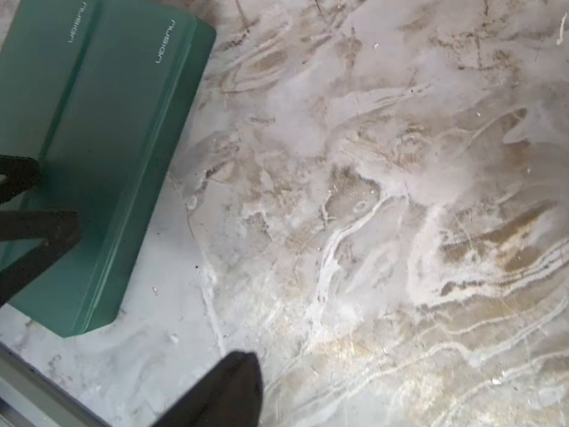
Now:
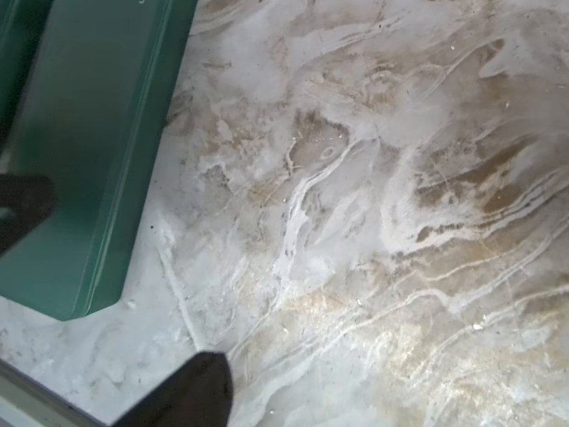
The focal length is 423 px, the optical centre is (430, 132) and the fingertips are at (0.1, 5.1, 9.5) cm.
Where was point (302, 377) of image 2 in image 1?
[328, 419]
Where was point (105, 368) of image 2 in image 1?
[147, 398]
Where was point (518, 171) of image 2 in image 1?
[538, 234]
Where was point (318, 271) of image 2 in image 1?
[348, 318]
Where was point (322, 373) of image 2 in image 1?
[348, 417]
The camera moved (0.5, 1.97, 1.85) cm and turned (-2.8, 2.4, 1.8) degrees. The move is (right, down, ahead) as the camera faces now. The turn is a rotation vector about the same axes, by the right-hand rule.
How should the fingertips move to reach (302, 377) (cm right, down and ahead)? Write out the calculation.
Same point in image 1: (328, 419)
Lens distortion: small
Without the rotation = (328, 419) rotated by (2.8, -2.4, -1.8) degrees = (321, 396)
Shift in x = 321 - 302 = 19 px
Pixels from centre = 321 - 430 = -109 px
Depth = (focal length · move right - pixels from centre · move ahead) / shift = (423 · 0.5 - (-109) · 1.85) / 19 = (211.5 - (-201.65)) / 19 = 413.15 / 19 = 21.7 cm
Right of the camera ≈ -6.7 cm
Down from the camera ≈ 11.7 cm
Offset = (right, down, depth) - fingertips = (-6.7, 11.7, 21.7) - (0.1, 5.1, 9.5) = (-6.8, 6.6, 12.2) cm
Between the fingers? no
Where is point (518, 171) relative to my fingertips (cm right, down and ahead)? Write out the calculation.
Same point in image 1: (538, 234)
Lens distortion: small, but non-square pixels can throw off triangulation
Depth ≈ 21.2 cm
Right of the camera ≈ 4.4 cm
Down from the camera ≈ 1.8 cm
Offset = (right, down, depth) - fingertips = (4.4, 1.8, 21.2) - (0.1, 5.1, 9.5) = (4.3, -3.3, 11.7) cm
Between the fingers? no
